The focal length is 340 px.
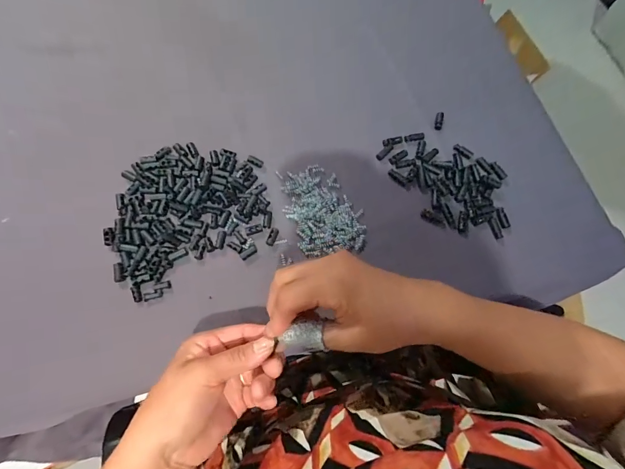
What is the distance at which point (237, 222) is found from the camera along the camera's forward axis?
14.72 inches

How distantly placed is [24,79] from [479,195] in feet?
2.03

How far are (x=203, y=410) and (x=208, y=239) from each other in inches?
6.85

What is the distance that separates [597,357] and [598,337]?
0.051 feet

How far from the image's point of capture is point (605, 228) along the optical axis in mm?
426

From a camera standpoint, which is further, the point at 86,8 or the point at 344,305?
the point at 86,8

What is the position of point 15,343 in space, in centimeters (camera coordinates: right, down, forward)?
(-35.5, 12.9, 40.8)

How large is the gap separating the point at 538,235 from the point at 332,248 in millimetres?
375

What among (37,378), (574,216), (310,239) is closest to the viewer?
(310,239)

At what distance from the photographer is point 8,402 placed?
390 millimetres

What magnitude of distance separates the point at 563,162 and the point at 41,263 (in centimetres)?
72.5

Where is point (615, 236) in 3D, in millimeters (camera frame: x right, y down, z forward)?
(373, 3, 416)

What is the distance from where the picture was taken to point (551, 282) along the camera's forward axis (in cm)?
53.1

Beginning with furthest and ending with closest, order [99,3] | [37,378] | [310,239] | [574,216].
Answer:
[99,3]
[574,216]
[37,378]
[310,239]

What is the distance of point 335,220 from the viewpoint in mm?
384

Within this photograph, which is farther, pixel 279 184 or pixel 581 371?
pixel 279 184

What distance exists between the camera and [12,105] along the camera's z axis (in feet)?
1.44

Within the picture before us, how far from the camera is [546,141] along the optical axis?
50.2 centimetres

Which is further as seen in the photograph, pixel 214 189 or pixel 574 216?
pixel 574 216

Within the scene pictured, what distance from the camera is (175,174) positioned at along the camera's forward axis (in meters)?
0.39

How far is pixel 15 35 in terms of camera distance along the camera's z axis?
475 mm

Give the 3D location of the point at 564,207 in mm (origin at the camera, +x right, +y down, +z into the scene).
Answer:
(359, -39, 482)

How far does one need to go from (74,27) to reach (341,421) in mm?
635
